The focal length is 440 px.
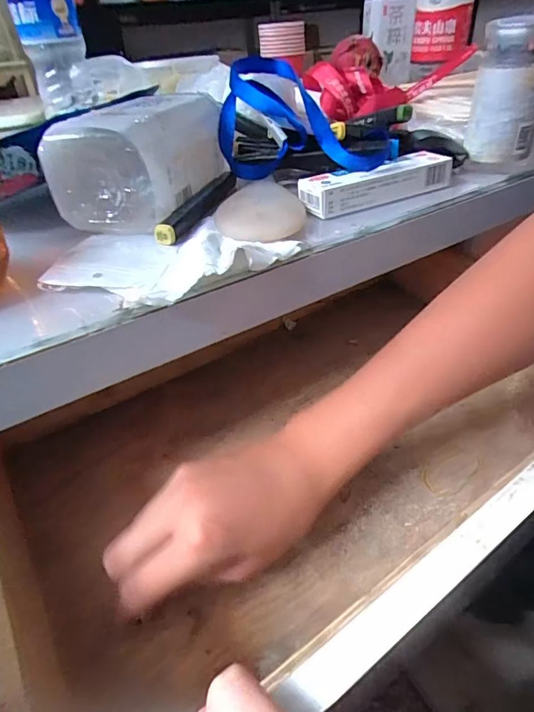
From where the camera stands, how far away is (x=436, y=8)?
650mm

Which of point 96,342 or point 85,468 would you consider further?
point 85,468

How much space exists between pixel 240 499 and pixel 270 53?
2.287ft

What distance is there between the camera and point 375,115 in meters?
0.40

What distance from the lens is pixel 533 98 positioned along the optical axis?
35.2cm

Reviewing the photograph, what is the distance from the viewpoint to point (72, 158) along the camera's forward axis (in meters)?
0.29

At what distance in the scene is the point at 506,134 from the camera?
0.37m

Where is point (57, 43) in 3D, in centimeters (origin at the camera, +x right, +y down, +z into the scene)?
(-20.2, -30.2, 42.5)

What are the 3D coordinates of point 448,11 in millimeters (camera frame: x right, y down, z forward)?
(266, -504, 643)

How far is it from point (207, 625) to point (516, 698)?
0.37 m

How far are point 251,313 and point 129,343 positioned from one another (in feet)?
0.27

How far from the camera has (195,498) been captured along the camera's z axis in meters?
0.24

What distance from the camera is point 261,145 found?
1.304ft

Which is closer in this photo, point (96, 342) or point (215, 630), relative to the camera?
point (96, 342)

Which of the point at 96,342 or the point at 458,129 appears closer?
the point at 96,342

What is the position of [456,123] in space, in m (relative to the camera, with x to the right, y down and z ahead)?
(0.183, -0.225, 0.425)

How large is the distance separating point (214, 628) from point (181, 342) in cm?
17.9

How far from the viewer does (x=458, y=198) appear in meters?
0.36

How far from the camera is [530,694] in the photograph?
17.21 inches

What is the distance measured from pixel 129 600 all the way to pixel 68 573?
0.09 meters

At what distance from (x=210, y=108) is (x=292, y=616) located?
385mm

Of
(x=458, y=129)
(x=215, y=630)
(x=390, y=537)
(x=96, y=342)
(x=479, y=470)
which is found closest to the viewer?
(x=96, y=342)

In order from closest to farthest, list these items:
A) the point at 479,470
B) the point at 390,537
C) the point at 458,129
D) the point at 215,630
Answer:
1. the point at 215,630
2. the point at 390,537
3. the point at 479,470
4. the point at 458,129
